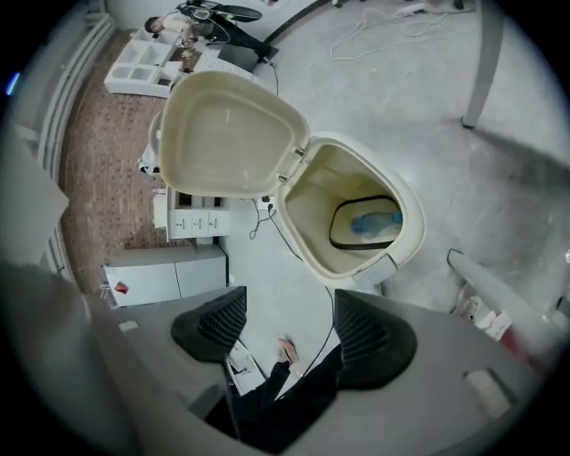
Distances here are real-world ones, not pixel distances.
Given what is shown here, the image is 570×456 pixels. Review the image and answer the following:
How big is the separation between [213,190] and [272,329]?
132.7 cm

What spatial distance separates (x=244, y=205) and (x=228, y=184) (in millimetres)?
1155

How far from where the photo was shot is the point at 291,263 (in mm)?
861

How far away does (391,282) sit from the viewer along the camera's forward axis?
1.446 feet

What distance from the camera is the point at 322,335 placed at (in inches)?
26.26

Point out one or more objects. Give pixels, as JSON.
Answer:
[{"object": "bin", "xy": [356, 214]}]

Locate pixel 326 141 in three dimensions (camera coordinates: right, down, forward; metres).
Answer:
(0.069, -0.154, 0.217)

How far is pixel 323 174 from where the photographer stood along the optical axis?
31.5cm

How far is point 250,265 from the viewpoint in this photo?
1.27 m

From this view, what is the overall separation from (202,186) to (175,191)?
1479 millimetres

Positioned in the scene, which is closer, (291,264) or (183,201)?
(291,264)

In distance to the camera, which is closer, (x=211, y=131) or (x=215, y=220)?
(x=211, y=131)

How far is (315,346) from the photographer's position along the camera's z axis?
0.70 meters

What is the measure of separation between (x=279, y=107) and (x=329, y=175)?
21.4cm

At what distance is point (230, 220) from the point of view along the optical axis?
160.8 centimetres

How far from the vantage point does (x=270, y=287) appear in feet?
3.44

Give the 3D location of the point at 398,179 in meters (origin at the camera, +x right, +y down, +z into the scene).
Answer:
(0.154, -0.064, 0.152)
